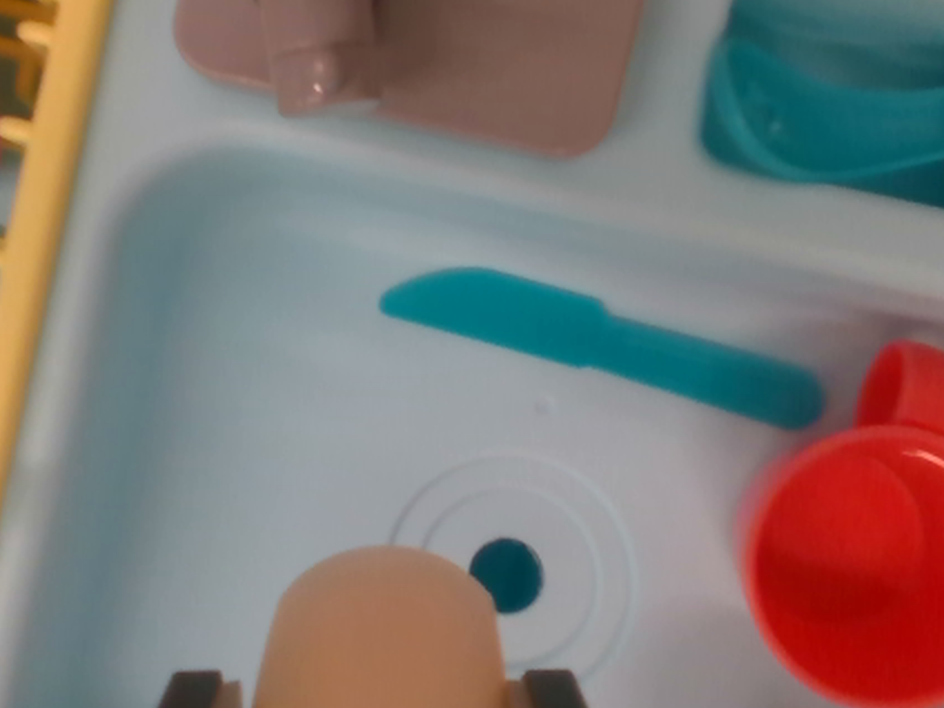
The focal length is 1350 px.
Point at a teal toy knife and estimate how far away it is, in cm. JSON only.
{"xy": [600, 339], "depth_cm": 32.5}
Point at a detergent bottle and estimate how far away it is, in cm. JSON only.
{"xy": [390, 653], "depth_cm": 14.5}
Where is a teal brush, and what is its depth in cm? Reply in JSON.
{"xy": [902, 110], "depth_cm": 27.9}
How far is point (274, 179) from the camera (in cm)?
30.2
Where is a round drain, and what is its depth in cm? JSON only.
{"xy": [506, 575], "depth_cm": 32.7}
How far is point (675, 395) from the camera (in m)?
0.325
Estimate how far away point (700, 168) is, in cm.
26.4
